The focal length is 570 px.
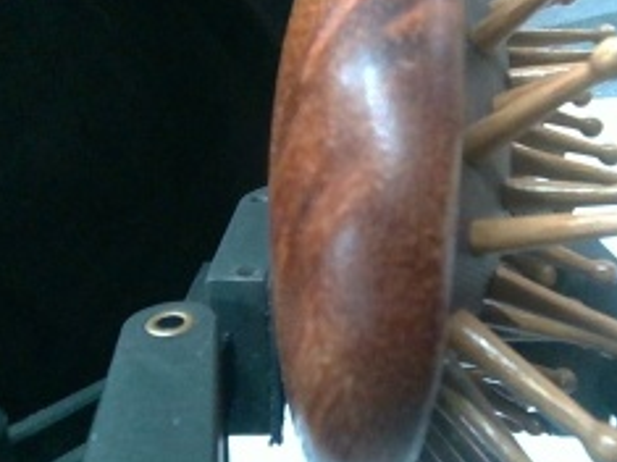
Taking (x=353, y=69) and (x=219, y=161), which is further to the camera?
(x=219, y=161)

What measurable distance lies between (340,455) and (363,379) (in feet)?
0.034

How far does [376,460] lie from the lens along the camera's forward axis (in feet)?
0.208

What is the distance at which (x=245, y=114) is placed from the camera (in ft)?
4.627

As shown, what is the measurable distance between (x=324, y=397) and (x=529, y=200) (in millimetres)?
36

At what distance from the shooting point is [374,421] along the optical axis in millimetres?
61

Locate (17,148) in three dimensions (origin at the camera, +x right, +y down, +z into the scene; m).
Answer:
(-0.563, -0.162, 1.129)

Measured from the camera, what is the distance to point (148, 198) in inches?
51.53

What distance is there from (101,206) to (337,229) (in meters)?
1.276

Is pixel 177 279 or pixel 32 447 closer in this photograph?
pixel 32 447

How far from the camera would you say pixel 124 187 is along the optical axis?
4.171 feet

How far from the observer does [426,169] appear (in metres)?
0.055

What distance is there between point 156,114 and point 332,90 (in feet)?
4.223

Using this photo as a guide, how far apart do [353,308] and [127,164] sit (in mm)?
1280

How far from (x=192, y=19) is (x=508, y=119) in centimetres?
134.0

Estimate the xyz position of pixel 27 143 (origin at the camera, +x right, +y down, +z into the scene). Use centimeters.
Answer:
(-54.7, -17.3, 113.6)

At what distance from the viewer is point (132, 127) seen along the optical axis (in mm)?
1251

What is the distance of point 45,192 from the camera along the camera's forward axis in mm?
1181

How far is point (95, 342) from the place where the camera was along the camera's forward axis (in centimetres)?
131.1

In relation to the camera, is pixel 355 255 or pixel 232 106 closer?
pixel 355 255

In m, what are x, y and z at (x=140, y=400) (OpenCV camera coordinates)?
(-0.019, 0.019, 0.066)
